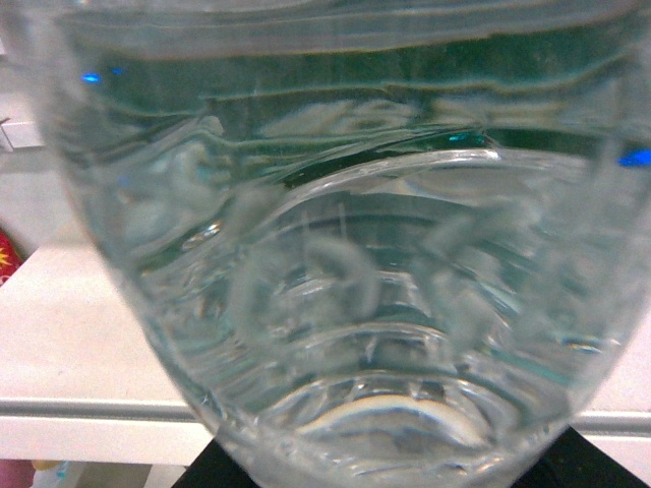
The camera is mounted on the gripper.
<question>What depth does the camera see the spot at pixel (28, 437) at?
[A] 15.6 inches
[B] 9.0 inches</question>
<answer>B</answer>
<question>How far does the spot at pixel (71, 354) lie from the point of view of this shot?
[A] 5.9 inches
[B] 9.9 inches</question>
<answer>B</answer>
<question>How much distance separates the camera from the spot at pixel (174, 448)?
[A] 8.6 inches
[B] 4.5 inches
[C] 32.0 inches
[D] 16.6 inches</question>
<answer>A</answer>
